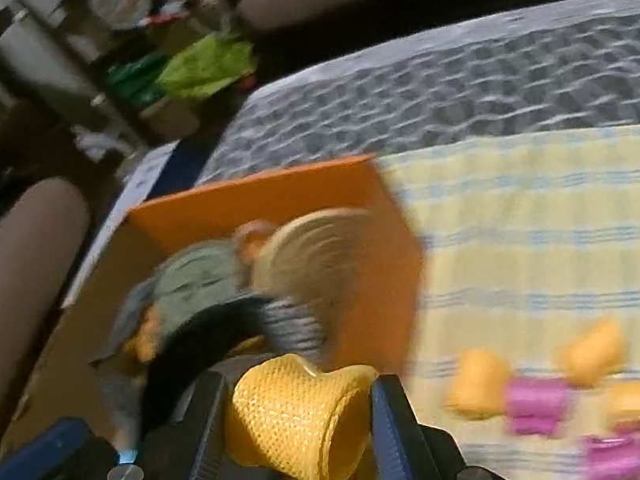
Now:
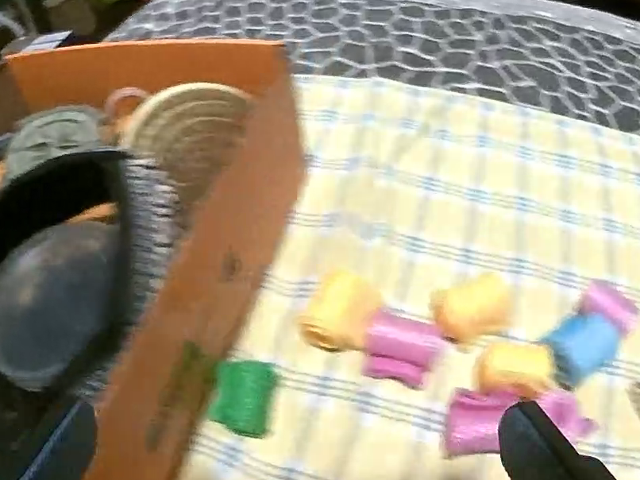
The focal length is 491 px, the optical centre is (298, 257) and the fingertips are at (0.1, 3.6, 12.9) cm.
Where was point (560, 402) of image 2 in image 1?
out of view
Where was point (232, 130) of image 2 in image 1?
[352, 244]
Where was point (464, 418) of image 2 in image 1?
[597, 459]
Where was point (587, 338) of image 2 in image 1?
out of view
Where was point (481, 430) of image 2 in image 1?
[613, 467]
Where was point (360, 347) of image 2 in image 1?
[503, 412]
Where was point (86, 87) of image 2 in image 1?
[212, 223]
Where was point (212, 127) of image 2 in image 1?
[335, 246]
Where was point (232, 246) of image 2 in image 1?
[374, 348]
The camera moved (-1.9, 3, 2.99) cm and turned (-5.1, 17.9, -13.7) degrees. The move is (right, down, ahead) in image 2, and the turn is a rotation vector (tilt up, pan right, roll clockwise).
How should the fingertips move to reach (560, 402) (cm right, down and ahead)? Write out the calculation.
In image 1: out of view, so can't triangulate
Depth ≈ 16.9 cm
Right of the camera ≈ 10.4 cm
Down from the camera ≈ 5.7 cm
Offset = (right, down, depth) - fingertips = (10.4, 5.7, 16.9) - (0.1, 3.6, 12.9) = (10.3, 2.1, 4.0) cm
If I closed now, would that point be between the fingertips? no
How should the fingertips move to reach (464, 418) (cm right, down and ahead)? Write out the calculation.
In image 1: (597, 459)
Lens distortion: too large to triangulate
Depth ≈ 18.4 cm
Right of the camera ≈ 6.8 cm
Down from the camera ≈ 6.5 cm
Offset = (right, down, depth) - fingertips = (6.8, 6.5, 18.4) - (0.1, 3.6, 12.9) = (6.7, 2.9, 5.5) cm
If I closed now, would that point be between the fingertips? no
